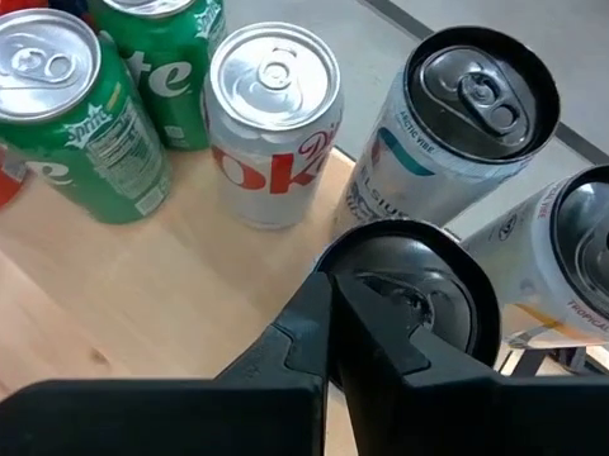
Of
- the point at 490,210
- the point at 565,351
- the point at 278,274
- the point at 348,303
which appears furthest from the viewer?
the point at 490,210

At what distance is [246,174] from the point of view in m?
0.193

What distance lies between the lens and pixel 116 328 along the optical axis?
0.820 feet

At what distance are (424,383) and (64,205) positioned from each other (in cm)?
27.5

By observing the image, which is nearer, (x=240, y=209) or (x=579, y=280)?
(x=579, y=280)

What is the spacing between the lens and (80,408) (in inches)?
1.42

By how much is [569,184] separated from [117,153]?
0.184 metres

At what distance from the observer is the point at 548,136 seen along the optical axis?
13.5cm

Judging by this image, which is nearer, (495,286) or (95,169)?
(495,286)

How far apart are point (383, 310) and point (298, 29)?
14.4 cm

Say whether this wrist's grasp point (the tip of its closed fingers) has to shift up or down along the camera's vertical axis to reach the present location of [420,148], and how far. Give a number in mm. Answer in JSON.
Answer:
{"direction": "up", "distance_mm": 44}

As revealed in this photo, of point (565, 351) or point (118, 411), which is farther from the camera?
point (565, 351)

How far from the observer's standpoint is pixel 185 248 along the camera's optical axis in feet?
0.877

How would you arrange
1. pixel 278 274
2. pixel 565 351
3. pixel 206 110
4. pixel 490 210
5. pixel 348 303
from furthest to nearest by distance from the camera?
1. pixel 490 210
2. pixel 565 351
3. pixel 278 274
4. pixel 206 110
5. pixel 348 303

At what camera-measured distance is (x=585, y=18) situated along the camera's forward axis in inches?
65.58

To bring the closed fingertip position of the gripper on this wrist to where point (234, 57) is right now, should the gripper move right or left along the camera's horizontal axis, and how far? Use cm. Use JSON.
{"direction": "left", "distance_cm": 3.9}

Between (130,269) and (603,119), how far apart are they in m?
1.811

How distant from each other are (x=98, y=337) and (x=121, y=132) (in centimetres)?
13.3

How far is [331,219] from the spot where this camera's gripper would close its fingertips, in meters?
0.174

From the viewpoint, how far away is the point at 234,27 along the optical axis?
1529mm

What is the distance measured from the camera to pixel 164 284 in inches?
10.24

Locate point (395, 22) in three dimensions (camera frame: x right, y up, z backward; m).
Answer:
(0.352, 0.801, -1.595)

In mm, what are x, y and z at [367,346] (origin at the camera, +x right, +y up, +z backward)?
(11, -21, -74)

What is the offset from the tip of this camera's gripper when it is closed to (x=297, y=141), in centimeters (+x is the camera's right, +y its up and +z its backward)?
(-1.2, 5.4, -6.2)

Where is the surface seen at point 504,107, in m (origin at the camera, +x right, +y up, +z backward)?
(0.067, 0.041, -0.138)

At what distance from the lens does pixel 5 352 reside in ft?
1.218

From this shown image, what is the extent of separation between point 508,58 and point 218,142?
4.62 inches
